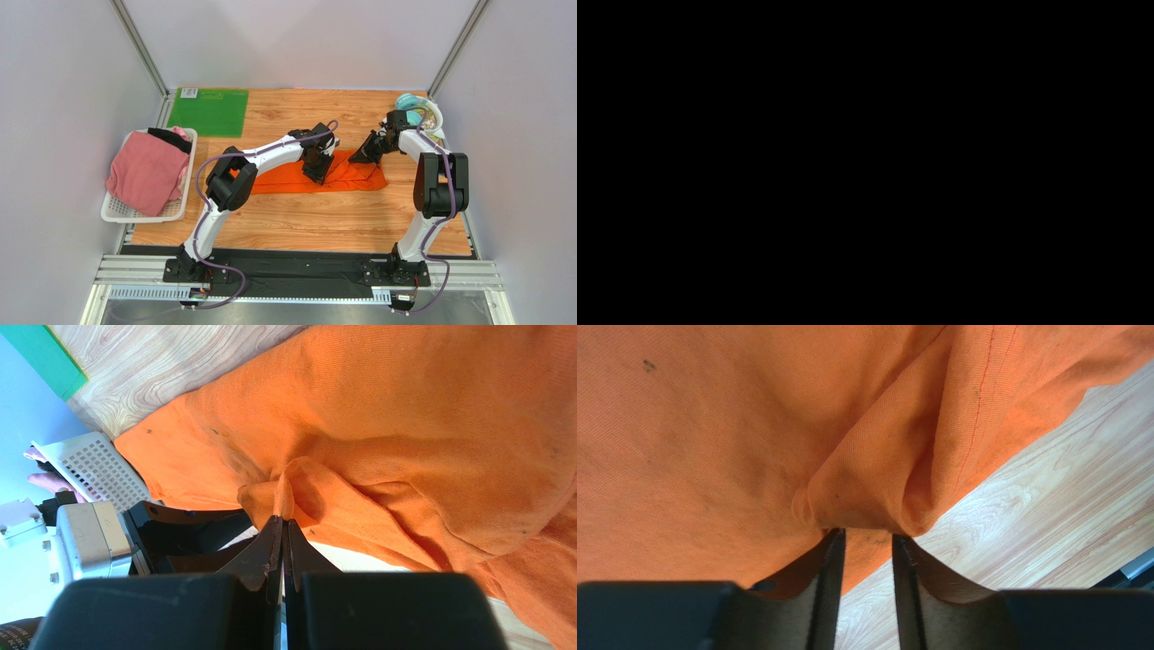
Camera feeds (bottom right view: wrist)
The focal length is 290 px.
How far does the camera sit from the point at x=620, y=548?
Roughly 12.0 cm from the viewpoint.
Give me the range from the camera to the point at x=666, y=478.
Its depth is about 11.0 cm.
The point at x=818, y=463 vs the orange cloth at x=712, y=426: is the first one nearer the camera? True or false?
false
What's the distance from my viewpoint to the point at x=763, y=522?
It's 13.4 cm away.
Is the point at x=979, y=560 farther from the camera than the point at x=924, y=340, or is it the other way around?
The point at x=979, y=560 is further away.
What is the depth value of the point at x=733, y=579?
It's about 14.6 cm away.
